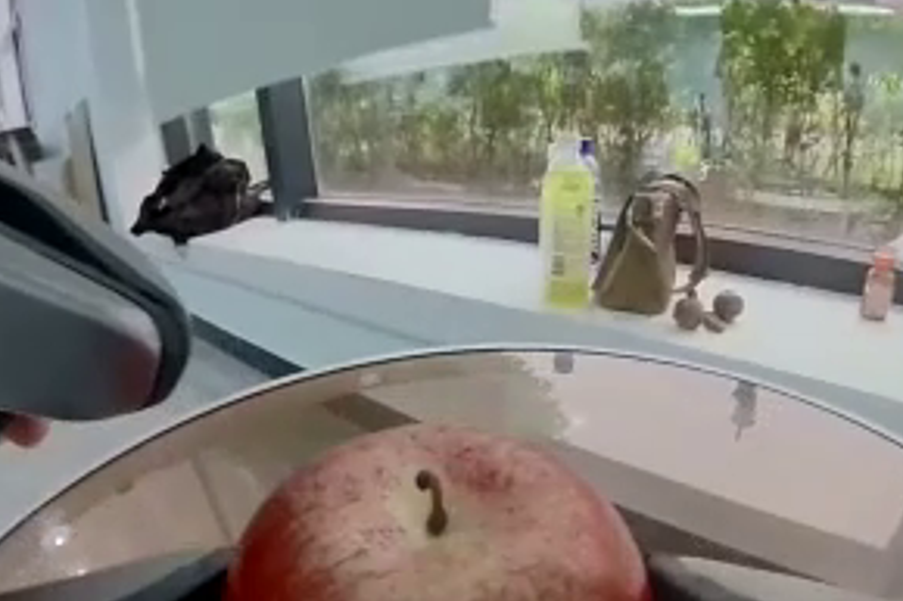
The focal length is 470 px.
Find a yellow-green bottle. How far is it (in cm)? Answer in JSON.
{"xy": [568, 200], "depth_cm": 61.7}
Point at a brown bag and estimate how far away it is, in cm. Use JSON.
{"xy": [636, 269], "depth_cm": 60.3}
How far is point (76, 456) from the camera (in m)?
1.157
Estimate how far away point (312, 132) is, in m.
1.504
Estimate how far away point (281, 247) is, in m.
1.200
